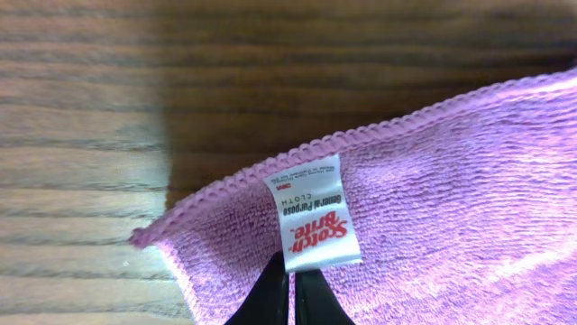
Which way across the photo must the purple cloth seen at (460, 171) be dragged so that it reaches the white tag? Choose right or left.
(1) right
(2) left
2
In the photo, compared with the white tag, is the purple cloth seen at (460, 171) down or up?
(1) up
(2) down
1
